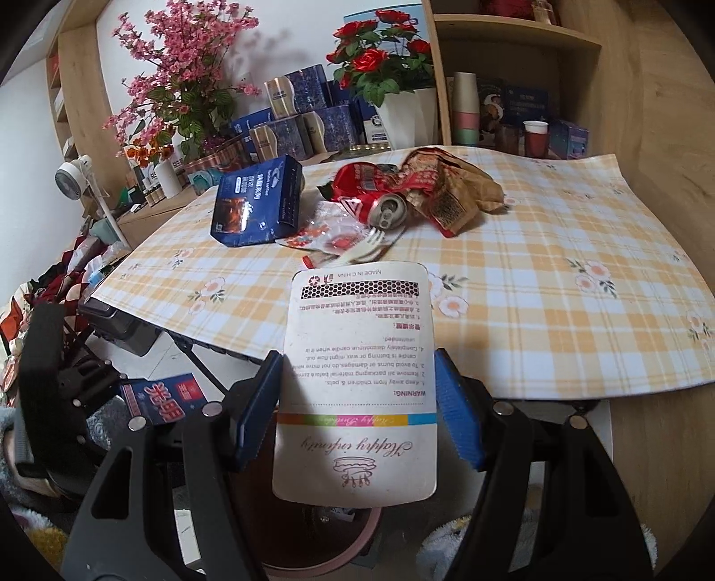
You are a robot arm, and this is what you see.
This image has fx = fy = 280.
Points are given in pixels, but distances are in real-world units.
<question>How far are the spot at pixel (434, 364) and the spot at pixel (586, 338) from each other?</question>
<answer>18 centimeters.</answer>
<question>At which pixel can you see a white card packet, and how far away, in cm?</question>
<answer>(358, 380), 11 centimeters</answer>
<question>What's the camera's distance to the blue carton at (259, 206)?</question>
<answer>40 centimeters.</answer>
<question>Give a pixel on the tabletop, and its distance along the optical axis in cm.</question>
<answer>(559, 268), 24 centimeters</answer>
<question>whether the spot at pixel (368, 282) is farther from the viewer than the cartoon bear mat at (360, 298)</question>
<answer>I don't see the cartoon bear mat anywhere in the frame.</answer>
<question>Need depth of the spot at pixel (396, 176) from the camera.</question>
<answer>32 centimeters.</answer>
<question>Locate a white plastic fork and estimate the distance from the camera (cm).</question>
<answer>(364, 248), 31 centimeters</answer>
